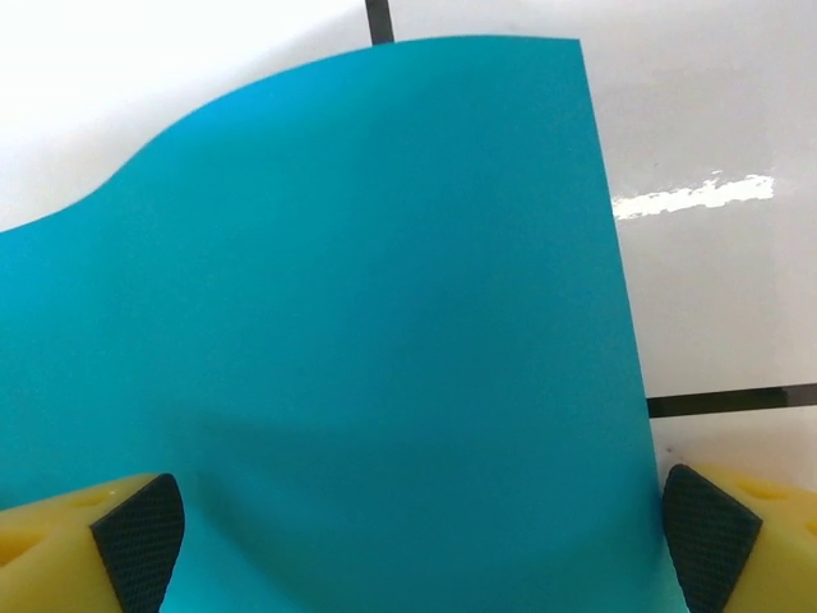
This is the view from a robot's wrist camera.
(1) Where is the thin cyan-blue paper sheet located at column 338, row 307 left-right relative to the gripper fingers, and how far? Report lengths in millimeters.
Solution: 15 millimeters to the left
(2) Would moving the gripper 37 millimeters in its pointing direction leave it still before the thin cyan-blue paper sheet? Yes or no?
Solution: no
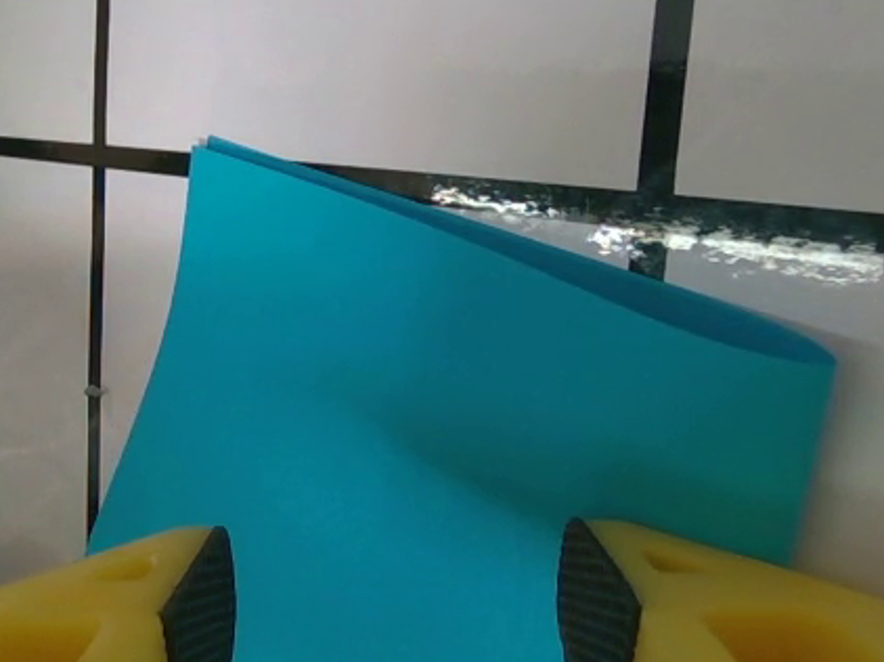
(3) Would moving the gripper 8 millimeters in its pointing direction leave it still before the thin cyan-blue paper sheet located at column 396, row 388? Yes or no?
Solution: yes
